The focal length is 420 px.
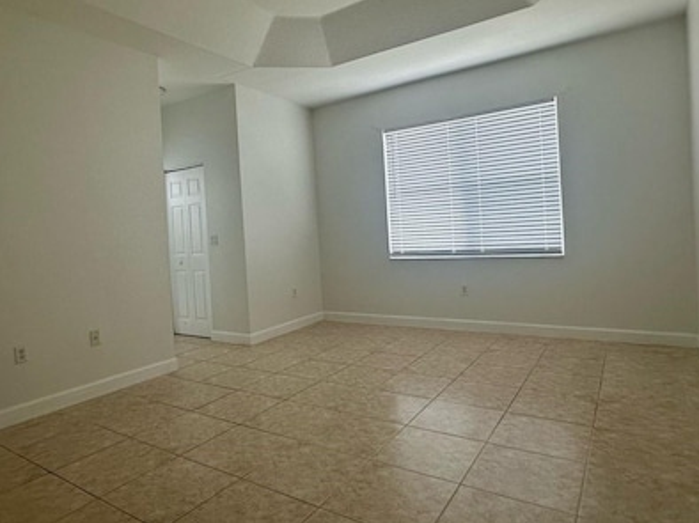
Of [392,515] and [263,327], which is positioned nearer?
[392,515]

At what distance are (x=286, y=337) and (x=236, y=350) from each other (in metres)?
0.69

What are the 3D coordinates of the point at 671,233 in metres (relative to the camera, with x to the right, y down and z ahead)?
(2.88, -0.28, 4.12)

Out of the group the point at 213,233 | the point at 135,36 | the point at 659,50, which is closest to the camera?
the point at 135,36

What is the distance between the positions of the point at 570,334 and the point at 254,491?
12.3 feet

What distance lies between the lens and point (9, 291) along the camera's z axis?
8.92ft

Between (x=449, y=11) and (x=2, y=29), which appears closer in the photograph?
(x=2, y=29)

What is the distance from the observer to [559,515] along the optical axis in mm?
1873

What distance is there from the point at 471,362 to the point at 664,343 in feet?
6.10

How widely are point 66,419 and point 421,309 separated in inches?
151

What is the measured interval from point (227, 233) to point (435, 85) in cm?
301

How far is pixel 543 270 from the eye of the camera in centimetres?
466

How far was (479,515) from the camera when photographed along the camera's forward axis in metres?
1.86

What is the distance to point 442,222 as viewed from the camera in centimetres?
513

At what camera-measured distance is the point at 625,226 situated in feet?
14.0

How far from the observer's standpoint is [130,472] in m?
2.18

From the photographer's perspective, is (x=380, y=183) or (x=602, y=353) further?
(x=380, y=183)

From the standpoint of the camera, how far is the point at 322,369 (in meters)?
3.81

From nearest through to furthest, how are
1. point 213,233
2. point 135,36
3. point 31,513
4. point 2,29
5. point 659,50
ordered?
1. point 31,513
2. point 2,29
3. point 135,36
4. point 659,50
5. point 213,233

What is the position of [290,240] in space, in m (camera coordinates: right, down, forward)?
(-0.83, -0.30, 5.43)

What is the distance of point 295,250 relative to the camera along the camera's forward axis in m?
5.52

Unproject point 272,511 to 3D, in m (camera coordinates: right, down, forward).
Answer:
(-0.36, 1.08, 1.87)

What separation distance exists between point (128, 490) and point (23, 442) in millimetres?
1067
